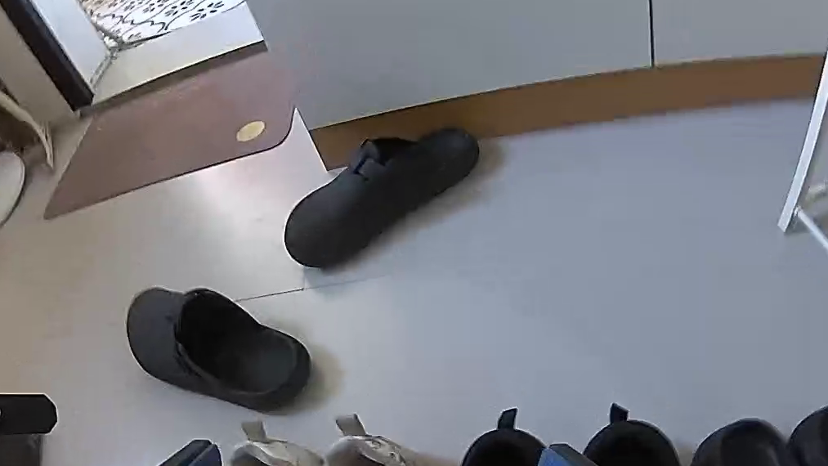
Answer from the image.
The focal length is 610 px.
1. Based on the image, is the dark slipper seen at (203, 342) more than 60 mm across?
yes
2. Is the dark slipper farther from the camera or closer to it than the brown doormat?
closer
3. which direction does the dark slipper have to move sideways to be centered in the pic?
right
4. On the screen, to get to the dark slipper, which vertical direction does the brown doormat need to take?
down
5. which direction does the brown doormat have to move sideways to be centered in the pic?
right
